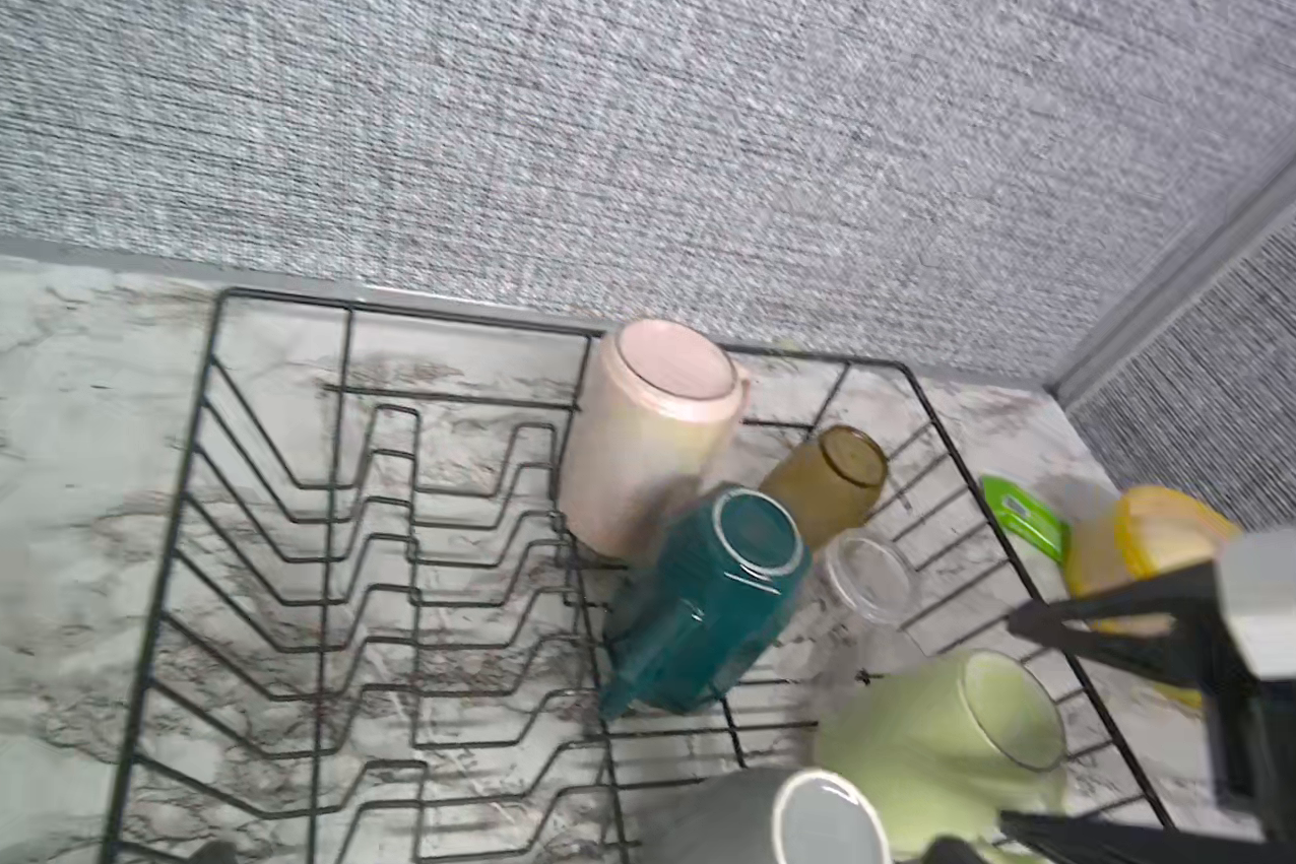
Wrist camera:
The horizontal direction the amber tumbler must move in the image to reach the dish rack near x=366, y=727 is left.
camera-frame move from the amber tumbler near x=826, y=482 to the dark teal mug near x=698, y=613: 97 mm left, 57 mm down and 100 mm back
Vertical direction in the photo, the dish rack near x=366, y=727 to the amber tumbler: up.
